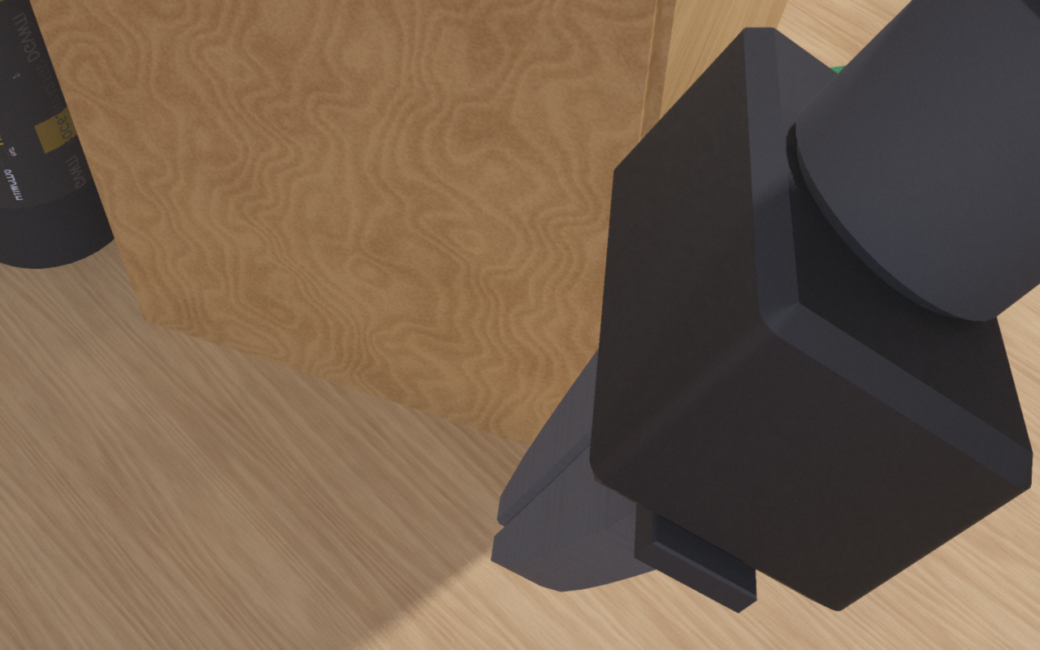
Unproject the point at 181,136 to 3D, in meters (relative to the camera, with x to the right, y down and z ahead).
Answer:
(-0.117, -0.065, 0.452)

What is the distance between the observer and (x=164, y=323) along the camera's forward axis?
21.98 inches

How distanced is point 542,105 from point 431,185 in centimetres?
6.1

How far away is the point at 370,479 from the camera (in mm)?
517

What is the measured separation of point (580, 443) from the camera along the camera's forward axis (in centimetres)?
28.0

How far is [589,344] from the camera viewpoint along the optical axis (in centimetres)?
45.9

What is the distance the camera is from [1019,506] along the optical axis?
51.4 cm

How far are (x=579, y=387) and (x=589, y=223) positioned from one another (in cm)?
12.5

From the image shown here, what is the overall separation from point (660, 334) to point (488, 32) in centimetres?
17.1

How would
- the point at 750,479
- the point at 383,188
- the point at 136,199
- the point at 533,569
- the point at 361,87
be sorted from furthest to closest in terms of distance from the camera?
the point at 136,199 > the point at 383,188 > the point at 361,87 > the point at 533,569 > the point at 750,479

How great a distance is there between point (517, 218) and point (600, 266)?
0.03 metres

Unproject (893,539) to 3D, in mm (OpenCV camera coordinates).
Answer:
(62, 36, 217)

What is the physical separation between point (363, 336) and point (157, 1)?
0.16 m

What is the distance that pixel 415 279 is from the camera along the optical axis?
18.39 inches

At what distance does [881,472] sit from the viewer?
20.7cm

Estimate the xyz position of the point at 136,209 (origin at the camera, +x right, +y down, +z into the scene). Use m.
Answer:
(-0.146, -0.044, 0.497)

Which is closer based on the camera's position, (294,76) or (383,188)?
(294,76)

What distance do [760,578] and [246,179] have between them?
0.789 feet

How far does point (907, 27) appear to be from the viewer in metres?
0.21

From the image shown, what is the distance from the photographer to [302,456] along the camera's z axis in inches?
20.59

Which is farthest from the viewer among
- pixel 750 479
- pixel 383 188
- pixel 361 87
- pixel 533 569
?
pixel 383 188

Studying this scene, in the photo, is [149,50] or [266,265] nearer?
[149,50]

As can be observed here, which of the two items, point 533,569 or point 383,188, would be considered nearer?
point 533,569
